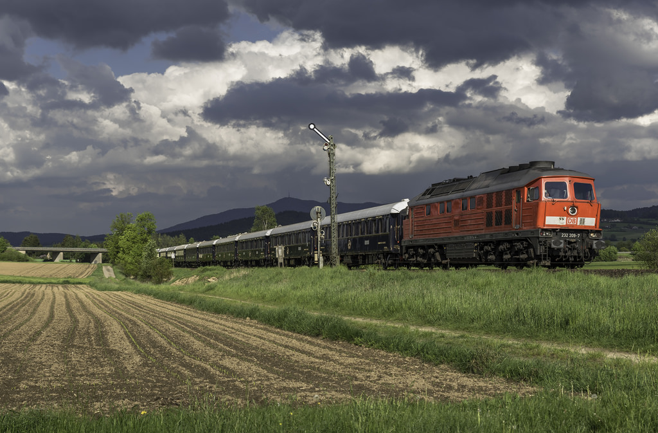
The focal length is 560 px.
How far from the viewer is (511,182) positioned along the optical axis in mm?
24375

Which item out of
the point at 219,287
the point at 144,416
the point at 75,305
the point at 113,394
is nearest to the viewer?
the point at 144,416

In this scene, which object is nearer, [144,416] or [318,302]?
[144,416]

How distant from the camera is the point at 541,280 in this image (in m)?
18.1

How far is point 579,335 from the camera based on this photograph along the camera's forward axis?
1208 centimetres

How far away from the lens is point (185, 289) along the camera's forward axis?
128 ft

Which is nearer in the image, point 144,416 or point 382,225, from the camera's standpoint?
point 144,416

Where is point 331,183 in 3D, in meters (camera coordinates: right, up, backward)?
(0.13, 1.97, -32.97)

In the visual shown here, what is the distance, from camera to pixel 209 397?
7.61 metres

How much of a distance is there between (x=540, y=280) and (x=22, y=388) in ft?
49.4

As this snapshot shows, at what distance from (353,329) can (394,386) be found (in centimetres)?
519

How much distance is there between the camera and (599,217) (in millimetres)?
23500

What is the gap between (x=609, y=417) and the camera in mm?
5969

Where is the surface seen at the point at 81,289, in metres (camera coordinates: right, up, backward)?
(-22.28, -6.60, -50.47)

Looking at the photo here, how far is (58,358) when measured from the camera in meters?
10.9

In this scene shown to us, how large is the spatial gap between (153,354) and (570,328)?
898 centimetres

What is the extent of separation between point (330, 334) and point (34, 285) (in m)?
56.7

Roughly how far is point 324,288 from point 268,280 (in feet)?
29.9

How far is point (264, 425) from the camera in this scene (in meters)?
5.89

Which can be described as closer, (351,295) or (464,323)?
(464,323)

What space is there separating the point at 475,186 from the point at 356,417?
2273 cm

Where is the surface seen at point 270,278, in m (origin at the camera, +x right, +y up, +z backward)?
(-3.34, -3.54, -31.77)

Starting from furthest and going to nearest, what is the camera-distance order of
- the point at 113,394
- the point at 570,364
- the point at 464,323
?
the point at 464,323 > the point at 570,364 > the point at 113,394
